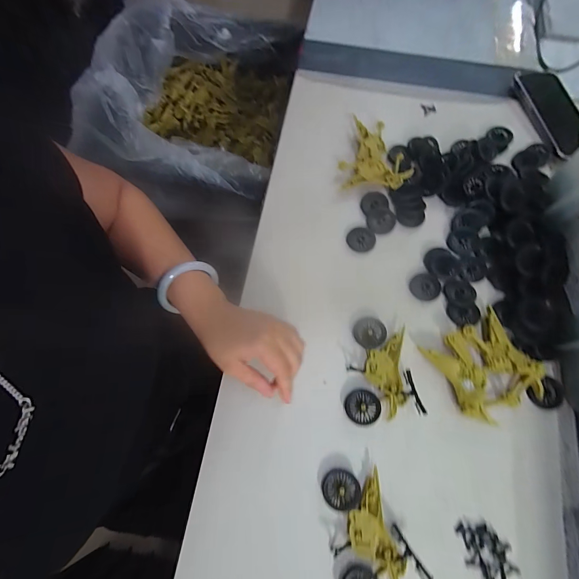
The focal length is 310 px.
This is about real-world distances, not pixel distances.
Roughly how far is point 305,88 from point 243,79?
0.41 m

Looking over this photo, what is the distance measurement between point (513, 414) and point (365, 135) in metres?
0.40

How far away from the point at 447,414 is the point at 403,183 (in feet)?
0.97

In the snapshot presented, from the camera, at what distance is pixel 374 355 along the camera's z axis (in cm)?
36.3

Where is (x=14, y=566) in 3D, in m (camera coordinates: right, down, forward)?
(-0.156, 0.157, 0.178)

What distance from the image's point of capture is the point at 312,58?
1.735 ft

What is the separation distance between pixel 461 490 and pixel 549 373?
6.61 inches

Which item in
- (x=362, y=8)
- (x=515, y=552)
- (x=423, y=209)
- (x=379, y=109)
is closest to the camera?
(x=515, y=552)

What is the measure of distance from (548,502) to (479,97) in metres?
0.56

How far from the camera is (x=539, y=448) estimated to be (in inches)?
12.99

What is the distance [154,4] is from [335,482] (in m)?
0.94

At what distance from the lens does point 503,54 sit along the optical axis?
54.0cm

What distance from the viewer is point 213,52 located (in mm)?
721

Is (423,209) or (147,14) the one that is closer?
(423,209)

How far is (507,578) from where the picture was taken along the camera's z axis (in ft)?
0.99

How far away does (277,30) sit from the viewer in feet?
2.24

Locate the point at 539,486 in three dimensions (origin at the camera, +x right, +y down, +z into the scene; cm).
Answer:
(25.6, 20.1, 32.0)

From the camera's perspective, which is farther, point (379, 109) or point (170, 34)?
point (170, 34)

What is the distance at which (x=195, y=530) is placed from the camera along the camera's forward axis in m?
0.48

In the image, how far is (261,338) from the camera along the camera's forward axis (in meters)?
0.28

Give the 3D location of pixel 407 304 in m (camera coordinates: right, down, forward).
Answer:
(0.146, 0.018, 0.388)

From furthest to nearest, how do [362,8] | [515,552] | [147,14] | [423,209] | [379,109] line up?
[147,14] > [362,8] > [379,109] > [423,209] > [515,552]

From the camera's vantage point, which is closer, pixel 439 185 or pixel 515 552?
pixel 515 552
